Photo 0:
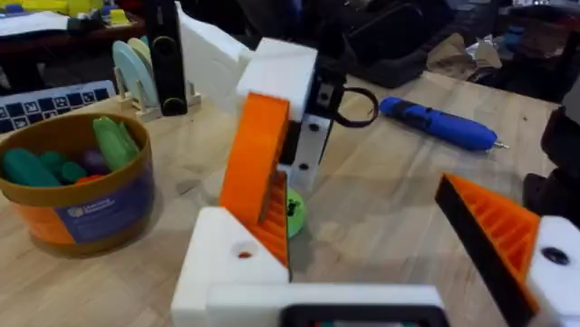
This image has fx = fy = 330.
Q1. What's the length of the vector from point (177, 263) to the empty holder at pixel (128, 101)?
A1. 38.1 centimetres

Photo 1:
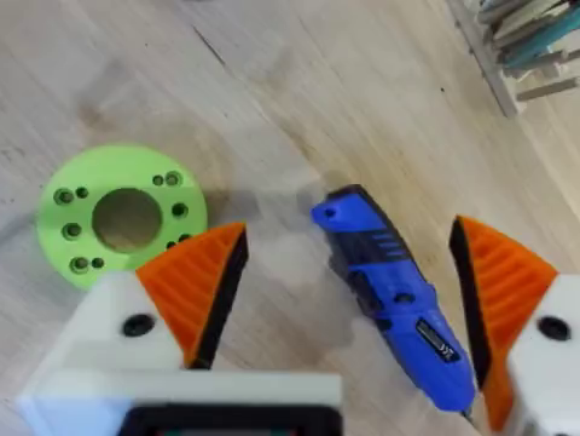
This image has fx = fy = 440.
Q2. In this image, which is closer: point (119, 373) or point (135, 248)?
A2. point (119, 373)

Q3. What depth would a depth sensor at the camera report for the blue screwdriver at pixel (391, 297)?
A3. 29.6 centimetres

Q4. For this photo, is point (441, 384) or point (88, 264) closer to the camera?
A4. point (88, 264)

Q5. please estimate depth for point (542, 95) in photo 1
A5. 35.0 centimetres

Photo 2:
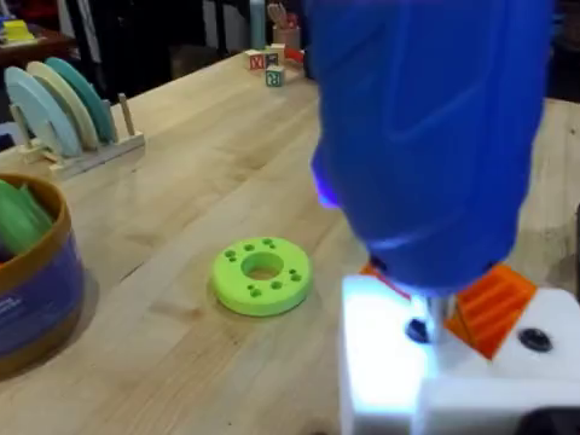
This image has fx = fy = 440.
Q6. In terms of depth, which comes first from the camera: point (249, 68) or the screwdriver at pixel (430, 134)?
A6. the screwdriver at pixel (430, 134)

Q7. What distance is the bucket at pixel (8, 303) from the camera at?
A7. 29.2 centimetres

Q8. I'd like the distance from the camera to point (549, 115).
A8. 74.5 centimetres

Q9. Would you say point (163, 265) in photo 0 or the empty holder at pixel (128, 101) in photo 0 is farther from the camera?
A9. the empty holder at pixel (128, 101) in photo 0

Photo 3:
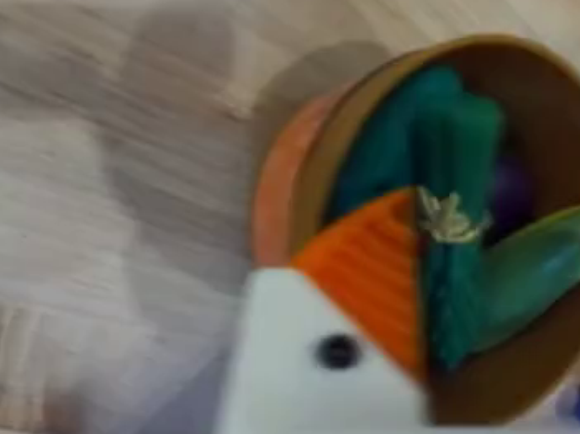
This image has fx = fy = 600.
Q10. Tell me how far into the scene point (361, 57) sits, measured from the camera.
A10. 29.7 centimetres

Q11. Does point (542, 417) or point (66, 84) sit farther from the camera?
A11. point (542, 417)

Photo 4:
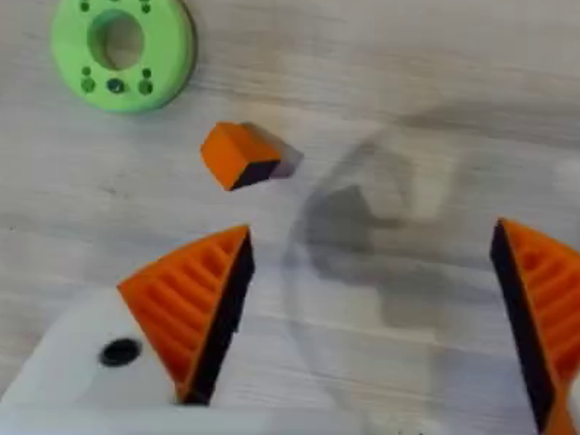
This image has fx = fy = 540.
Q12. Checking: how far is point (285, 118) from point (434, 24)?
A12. 11.4 centimetres

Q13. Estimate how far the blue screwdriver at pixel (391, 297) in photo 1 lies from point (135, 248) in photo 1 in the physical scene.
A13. 16.6 centimetres

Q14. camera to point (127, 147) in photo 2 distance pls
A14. 61.1 centimetres

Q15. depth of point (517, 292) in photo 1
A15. 13.0 centimetres

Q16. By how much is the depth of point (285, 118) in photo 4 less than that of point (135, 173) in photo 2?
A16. 20.4 centimetres

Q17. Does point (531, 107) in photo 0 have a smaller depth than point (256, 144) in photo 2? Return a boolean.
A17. false

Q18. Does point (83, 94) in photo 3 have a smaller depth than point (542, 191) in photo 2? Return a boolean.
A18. true

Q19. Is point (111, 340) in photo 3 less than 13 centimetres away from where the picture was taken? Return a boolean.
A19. false

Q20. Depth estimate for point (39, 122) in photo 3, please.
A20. 23.8 centimetres

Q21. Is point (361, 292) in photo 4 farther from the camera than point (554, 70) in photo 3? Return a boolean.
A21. true

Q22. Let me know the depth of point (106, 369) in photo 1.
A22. 10.7 centimetres

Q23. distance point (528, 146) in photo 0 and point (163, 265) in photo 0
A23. 63.6 centimetres

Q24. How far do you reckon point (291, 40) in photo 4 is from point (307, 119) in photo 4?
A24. 5.3 centimetres

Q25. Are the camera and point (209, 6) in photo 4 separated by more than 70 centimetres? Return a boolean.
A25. false

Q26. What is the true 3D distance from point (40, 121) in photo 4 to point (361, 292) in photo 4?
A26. 25.2 centimetres

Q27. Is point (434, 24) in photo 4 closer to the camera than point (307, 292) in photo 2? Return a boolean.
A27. true

